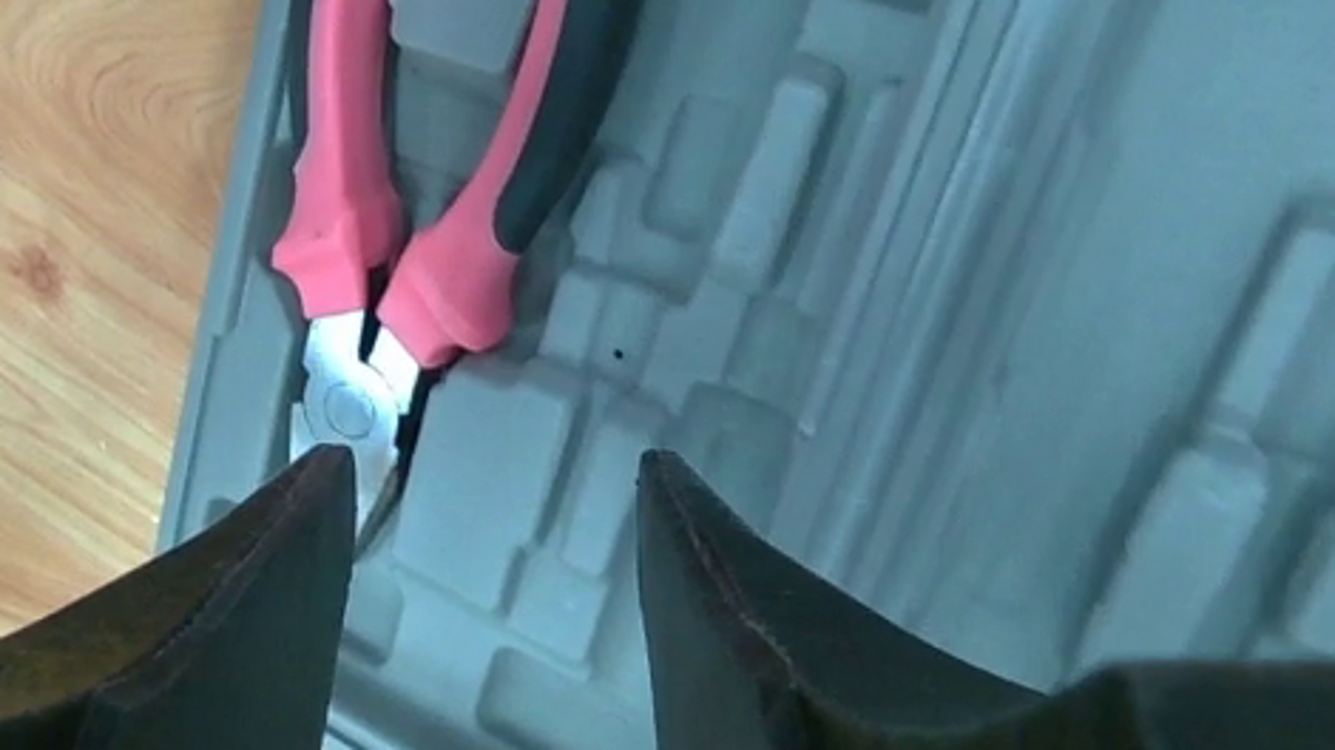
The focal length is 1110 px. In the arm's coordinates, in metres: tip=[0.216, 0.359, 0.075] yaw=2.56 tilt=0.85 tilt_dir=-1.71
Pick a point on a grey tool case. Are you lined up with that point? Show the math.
Grey tool case: at (1006, 228)
Spot straight below the gripper: (618, 420)
Offset right in the picture ≈ 0.060 m
Offset up in the picture ≈ 0.033 m
Picture right, in the arm's axes = (cos(yaw), sin(yaw)) = (cos(2.56), sin(2.56)) = (-0.836, 0.549)
Picture up, in the arm's axes = (-sin(yaw), cos(yaw)) = (-0.549, -0.836)
Move = offset right · picture right + offset up · picture up = 0.060 · (-0.836, 0.549) + 0.033 · (-0.549, -0.836) = (-0.068, 0.005) m
New position = tip + move = (0.216, 0.359) + (-0.068, 0.005) = (0.148, 0.364) m
Length of the move = √((-0.068)² + 0.005²) = 0.068 m
Lined up (within 0.02 m)? 0.068 ≥ 0.02, so no
